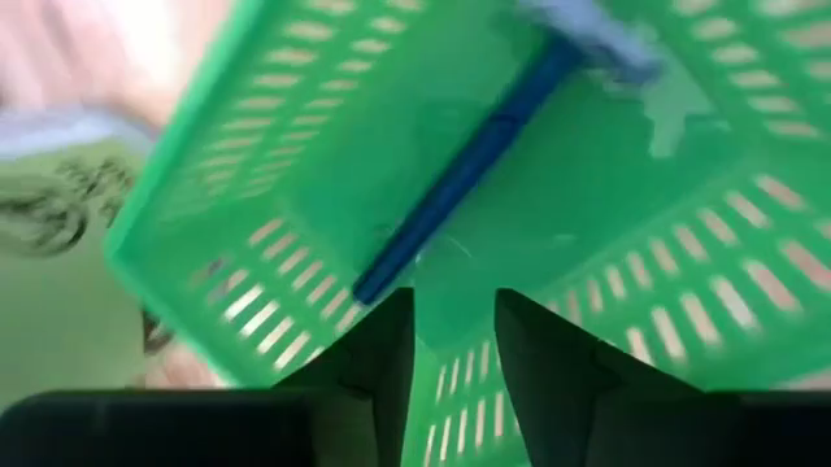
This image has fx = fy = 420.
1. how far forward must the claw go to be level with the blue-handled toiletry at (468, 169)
1.9 centimetres
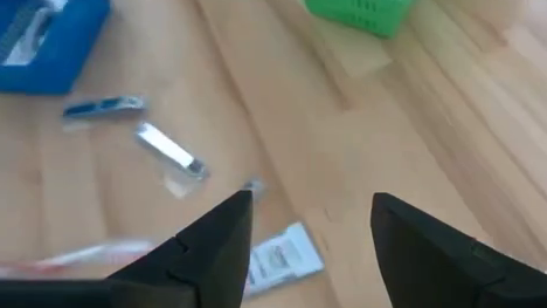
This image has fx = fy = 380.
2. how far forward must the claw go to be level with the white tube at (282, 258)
11.6 centimetres
